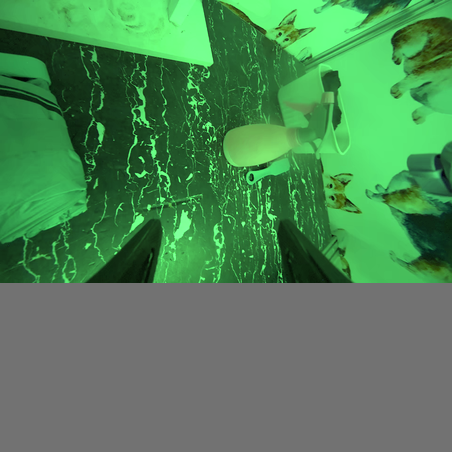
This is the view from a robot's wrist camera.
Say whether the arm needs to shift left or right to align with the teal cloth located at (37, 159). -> left
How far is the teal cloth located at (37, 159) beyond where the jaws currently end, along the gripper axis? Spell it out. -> two inches
